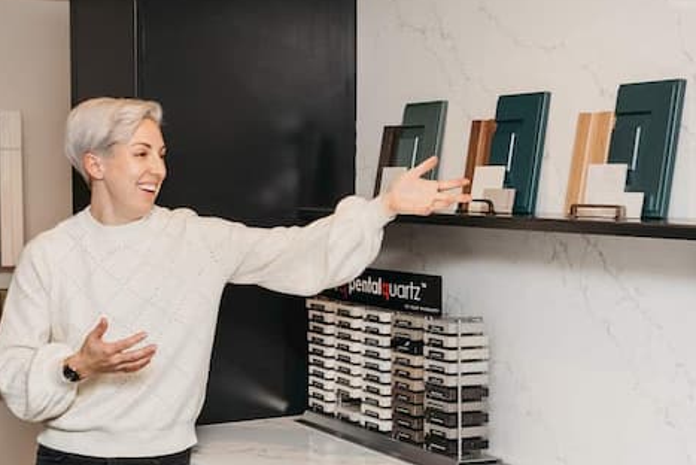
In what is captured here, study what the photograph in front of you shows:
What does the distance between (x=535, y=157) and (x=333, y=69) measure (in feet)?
2.96

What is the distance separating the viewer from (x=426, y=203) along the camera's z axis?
8.90 ft

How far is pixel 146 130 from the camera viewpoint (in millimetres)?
2741

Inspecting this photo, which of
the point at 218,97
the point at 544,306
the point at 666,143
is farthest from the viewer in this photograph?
the point at 218,97

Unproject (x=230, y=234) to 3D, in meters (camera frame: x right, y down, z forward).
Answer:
(-0.26, 0.00, 2.86)

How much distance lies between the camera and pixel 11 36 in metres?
5.40

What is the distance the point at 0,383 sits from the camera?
265 centimetres

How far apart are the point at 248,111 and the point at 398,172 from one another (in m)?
0.47

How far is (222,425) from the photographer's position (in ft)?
11.2

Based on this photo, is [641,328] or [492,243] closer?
[641,328]

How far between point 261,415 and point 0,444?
229 centimetres

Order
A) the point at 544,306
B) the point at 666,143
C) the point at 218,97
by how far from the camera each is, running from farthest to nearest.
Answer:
the point at 218,97
the point at 544,306
the point at 666,143

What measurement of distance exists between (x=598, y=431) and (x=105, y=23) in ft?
5.58

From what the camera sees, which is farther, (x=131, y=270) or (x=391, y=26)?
(x=391, y=26)

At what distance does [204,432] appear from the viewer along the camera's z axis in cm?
330

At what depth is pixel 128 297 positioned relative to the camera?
2.70m

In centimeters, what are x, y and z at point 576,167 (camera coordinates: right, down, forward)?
(47, -13, 265)

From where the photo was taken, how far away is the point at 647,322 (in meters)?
2.55

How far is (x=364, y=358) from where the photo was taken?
319 cm

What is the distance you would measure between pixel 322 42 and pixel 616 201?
126cm

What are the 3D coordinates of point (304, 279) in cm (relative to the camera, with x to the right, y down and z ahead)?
(-10, 11, 288)

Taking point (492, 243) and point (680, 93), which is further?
point (492, 243)

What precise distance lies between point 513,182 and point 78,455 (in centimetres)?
111
